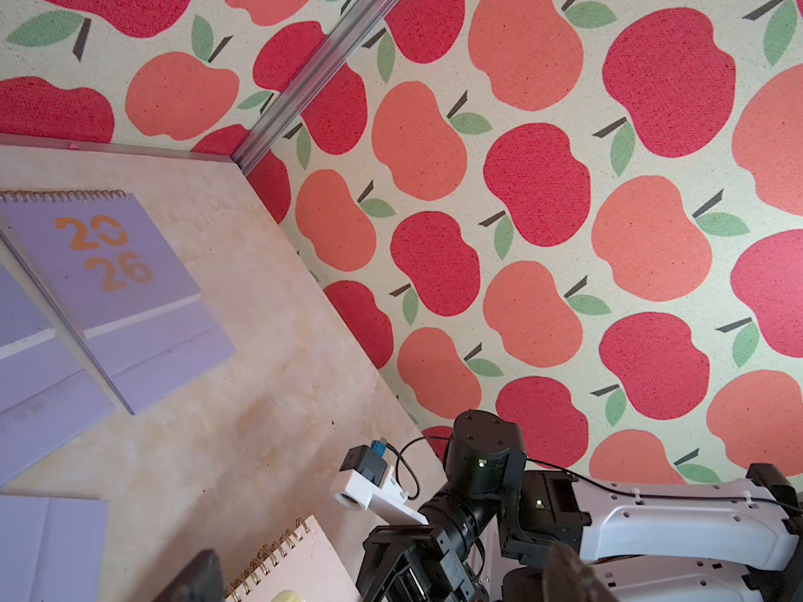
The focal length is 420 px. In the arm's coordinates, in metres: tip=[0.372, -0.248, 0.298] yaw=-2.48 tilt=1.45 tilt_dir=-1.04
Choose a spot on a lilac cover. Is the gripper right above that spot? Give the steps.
Lilac cover: pixel (26, 220)
Spot straight below the gripper: below the picture
Error right in the picture ≈ -0.174 m
Error up in the picture ≈ 0.303 m
Picture right, in the arm's axes = (cos(yaw), sin(yaw)) = (cos(-2.48), sin(-2.48)) = (-0.789, -0.614)
Picture up, in the arm's axes = (-sin(yaw), cos(yaw)) = (0.614, -0.789)
Move = error right × picture right + error up × picture up = -0.174 × (-0.789, -0.614) + 0.303 × (0.614, -0.789) = (0.323, -0.132) m
Goal = tip + move = (0.372, -0.248) + (0.323, -0.132) = (0.695, -0.380) m
Distance to move = √(0.323² + (-0.132)²) = 0.349 m
Lined up (within 0.02 m)? 0.349 ≥ 0.02, so no
